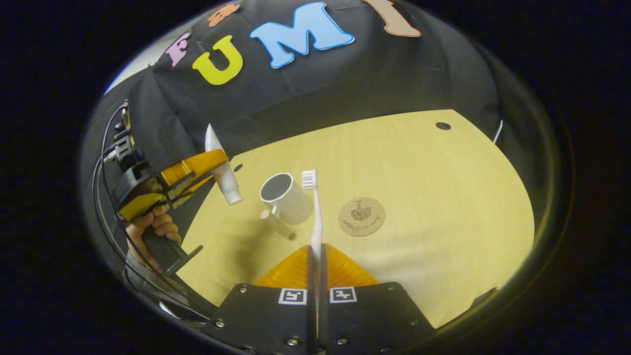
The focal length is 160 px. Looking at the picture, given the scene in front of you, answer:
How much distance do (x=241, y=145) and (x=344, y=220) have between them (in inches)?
29.98

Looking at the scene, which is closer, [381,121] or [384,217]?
[384,217]

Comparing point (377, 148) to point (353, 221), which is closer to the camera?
point (353, 221)

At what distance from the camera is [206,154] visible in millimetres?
188

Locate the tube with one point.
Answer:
(222,169)

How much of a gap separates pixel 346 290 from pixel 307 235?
24.5cm

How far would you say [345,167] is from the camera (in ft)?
1.38

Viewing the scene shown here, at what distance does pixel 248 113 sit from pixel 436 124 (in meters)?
0.81

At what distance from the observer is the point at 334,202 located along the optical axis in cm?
34.4

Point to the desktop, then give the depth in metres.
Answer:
(394, 163), 0.365 metres

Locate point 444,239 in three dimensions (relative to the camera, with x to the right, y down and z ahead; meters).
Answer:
(0.219, 0.112, 0.186)

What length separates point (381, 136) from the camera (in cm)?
46.7

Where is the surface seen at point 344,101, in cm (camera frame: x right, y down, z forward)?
(11.1, -34.8, 53.1)

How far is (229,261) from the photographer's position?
310 mm

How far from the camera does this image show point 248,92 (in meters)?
0.58

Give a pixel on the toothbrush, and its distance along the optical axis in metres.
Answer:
(317, 234), 0.150 metres

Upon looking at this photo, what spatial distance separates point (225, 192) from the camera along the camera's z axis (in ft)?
0.69

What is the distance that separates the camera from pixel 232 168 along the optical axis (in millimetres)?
723

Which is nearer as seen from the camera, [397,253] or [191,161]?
[191,161]

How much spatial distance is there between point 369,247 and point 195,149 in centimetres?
116.6
